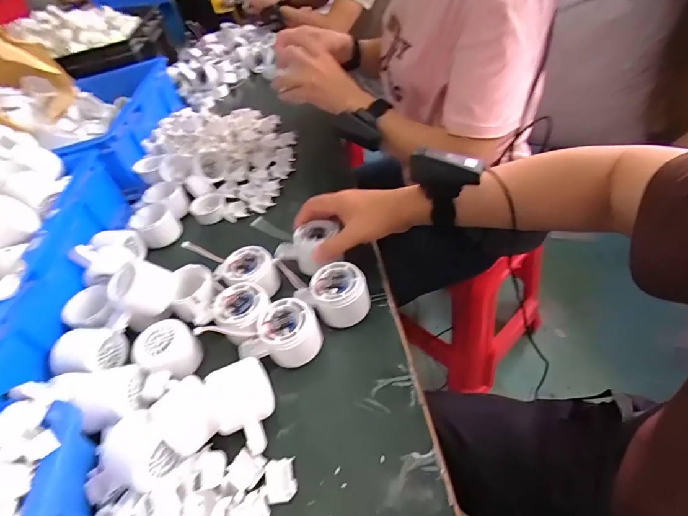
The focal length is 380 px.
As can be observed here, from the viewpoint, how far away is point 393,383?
37.2 cm

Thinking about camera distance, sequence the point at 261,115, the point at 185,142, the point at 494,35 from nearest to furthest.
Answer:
the point at 494,35
the point at 185,142
the point at 261,115

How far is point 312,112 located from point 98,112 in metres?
0.563

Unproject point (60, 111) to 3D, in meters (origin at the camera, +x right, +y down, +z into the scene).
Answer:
(-0.593, -0.307, 0.790)

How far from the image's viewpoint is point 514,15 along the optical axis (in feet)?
1.482

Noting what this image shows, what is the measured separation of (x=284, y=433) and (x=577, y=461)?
0.336 m

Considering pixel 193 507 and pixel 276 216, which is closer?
pixel 193 507

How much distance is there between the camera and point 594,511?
0.413 metres

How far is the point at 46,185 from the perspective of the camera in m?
0.511

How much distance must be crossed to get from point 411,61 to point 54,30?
2.829 ft

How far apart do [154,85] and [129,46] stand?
169 millimetres

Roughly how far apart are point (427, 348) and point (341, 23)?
0.953m

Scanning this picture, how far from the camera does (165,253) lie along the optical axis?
0.598 m

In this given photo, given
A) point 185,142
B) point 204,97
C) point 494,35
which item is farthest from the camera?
point 204,97

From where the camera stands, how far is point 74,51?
870 mm

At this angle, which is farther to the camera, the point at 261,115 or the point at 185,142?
the point at 261,115

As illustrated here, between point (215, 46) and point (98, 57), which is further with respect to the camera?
point (215, 46)

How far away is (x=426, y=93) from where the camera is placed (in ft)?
2.033

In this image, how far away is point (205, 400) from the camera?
1.123ft

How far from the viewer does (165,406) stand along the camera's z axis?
34.5 centimetres

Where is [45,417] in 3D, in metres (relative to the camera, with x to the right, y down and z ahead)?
(-0.253, 0.135, 0.320)

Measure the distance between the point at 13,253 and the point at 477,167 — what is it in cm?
52.7

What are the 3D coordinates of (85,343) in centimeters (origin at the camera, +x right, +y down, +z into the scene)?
(-28.6, 9.4, 41.8)
